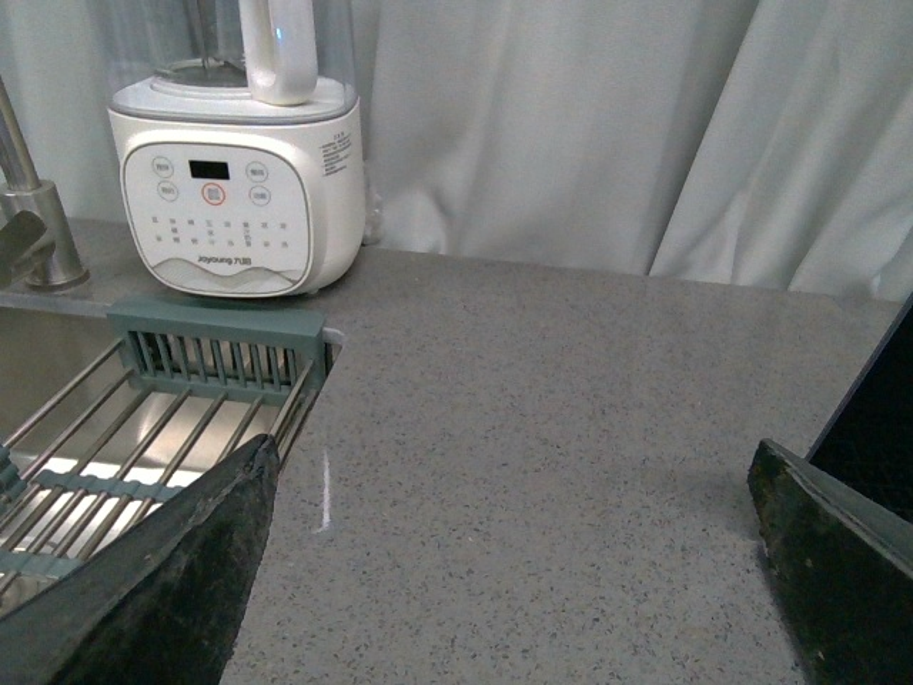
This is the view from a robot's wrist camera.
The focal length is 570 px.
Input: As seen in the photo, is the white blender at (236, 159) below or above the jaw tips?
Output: Above
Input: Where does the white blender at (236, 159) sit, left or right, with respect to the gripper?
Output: Left
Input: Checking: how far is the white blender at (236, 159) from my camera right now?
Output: Around 0.442 m
